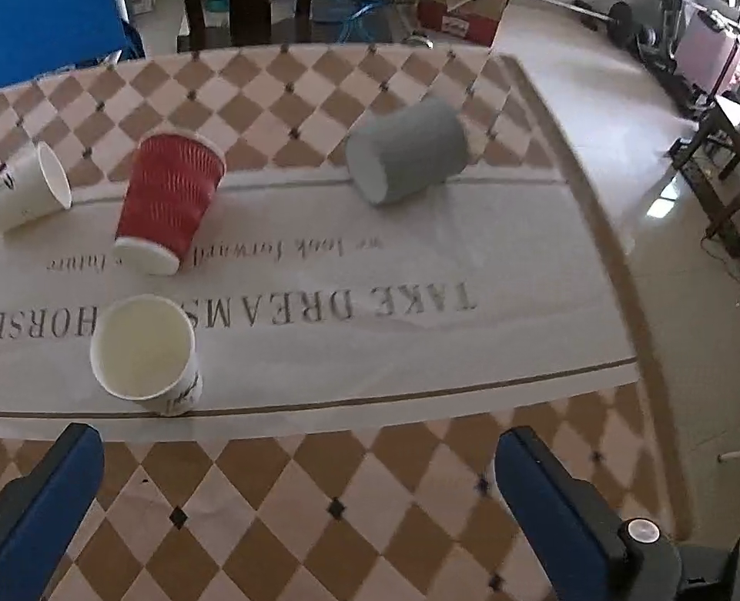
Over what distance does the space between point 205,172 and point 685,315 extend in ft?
5.29

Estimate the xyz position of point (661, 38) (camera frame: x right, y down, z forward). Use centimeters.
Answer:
(183.8, -153.3, 214.7)

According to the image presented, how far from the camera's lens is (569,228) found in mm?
508

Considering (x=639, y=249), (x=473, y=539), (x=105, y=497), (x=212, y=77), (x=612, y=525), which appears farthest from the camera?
(x=639, y=249)

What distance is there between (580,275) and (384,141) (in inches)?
9.91

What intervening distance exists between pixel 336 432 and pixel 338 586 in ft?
0.41

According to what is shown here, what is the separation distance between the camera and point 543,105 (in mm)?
610

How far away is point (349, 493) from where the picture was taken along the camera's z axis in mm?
347

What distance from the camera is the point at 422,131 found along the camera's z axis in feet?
1.40

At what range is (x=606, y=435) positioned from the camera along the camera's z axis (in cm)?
40.1

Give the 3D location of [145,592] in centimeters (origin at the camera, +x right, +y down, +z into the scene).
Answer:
(-16.1, 22.5, 28.2)

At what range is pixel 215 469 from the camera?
338mm

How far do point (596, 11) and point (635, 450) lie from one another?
114.74 inches

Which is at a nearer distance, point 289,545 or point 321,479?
point 289,545

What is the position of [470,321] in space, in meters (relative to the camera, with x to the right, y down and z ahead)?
(0.093, 0.019, 0.433)

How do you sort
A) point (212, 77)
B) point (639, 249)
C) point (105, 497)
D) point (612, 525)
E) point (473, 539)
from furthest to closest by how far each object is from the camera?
point (639, 249), point (212, 77), point (473, 539), point (105, 497), point (612, 525)

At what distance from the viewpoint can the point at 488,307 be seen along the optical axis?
44.3 cm

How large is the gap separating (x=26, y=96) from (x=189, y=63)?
0.800 ft

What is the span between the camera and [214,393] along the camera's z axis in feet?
1.20

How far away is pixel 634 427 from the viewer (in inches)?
16.11

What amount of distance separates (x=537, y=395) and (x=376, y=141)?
271 mm

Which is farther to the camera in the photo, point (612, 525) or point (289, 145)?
point (289, 145)

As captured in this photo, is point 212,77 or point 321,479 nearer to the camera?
point 321,479
